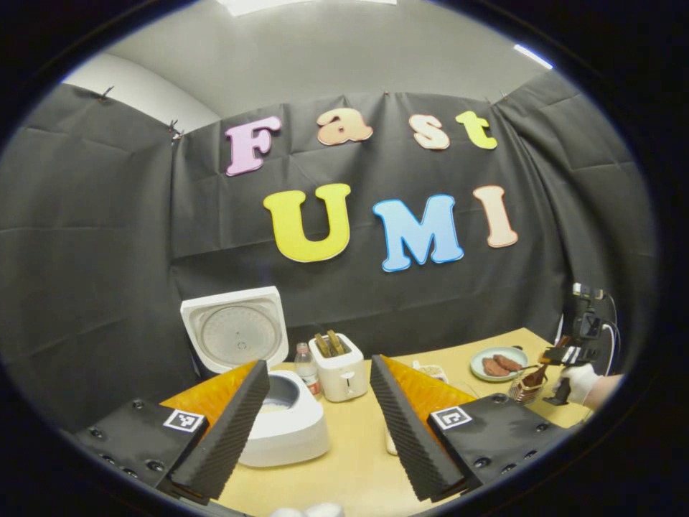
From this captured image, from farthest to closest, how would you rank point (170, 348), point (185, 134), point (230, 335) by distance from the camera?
point (185, 134), point (170, 348), point (230, 335)

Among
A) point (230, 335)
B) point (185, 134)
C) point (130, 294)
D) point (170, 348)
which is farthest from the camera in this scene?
point (185, 134)

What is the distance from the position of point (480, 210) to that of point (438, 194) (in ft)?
0.66

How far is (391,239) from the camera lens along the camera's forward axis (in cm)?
89.9

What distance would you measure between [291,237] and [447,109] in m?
1.08

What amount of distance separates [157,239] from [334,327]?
0.94 meters

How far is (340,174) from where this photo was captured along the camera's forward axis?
2.971 ft

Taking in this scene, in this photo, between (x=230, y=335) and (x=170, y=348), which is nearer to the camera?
(x=230, y=335)

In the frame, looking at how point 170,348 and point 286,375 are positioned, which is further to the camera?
point 170,348

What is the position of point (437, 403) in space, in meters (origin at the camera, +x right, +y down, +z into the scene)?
(0.048, 0.078, 0.082)

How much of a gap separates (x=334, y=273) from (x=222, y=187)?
27.36 inches

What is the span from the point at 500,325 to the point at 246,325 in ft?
3.24

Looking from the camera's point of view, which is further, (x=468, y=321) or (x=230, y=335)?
(x=468, y=321)

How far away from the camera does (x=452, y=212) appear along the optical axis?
2.826ft

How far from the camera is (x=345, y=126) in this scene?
908 mm

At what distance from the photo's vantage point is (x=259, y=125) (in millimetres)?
928

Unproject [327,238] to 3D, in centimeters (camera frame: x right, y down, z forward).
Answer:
(-6.6, -9.3, 90.7)

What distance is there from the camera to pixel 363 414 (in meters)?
0.51

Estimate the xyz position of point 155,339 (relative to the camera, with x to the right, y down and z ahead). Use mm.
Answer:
(-784, 393, 661)

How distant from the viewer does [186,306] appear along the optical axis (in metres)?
0.44

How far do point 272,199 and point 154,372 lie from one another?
1006 mm

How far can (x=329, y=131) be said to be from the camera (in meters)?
0.92

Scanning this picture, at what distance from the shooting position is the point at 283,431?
0.29m
